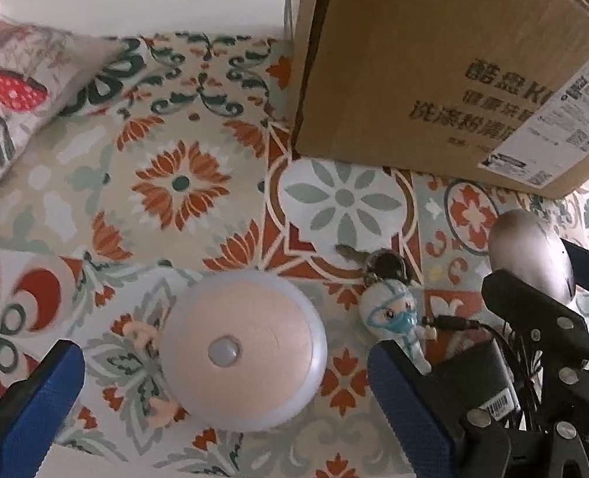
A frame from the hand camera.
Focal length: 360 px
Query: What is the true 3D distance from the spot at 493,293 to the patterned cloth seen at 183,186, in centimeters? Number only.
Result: 16.9
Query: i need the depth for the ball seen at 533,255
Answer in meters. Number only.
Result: 0.134
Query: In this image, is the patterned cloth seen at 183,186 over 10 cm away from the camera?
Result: Yes
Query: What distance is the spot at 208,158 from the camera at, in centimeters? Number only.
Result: 20.2
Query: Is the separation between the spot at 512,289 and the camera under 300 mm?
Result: Yes
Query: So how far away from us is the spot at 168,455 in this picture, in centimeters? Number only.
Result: 13.9
